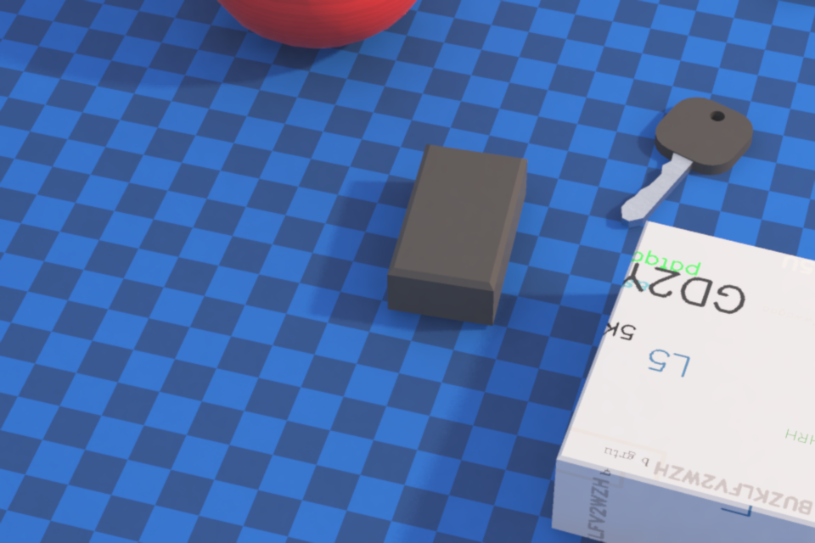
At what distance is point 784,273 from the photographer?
54.4 centimetres

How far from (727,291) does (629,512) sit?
0.061 m

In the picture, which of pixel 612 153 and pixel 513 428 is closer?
pixel 513 428

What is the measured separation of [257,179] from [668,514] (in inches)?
6.10

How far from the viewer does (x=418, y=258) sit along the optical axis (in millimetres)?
563

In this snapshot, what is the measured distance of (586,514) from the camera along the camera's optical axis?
1.702 feet

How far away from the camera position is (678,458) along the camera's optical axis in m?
0.507

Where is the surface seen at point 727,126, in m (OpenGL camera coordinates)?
(0.084, 0.038, -0.611)

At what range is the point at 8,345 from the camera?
56.5 centimetres

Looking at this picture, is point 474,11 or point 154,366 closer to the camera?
point 154,366

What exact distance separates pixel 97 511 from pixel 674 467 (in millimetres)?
132

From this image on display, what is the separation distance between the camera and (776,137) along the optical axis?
2.012 ft

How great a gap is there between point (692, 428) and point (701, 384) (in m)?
0.013

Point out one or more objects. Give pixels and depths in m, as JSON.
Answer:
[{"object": "key", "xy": [691, 150], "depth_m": 0.605}]

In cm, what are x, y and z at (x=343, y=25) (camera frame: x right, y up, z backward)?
(-1.7, 6.5, -60.9)

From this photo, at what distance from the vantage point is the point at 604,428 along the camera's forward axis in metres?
0.513

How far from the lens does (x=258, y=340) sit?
566 millimetres

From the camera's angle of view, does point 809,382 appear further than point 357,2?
No
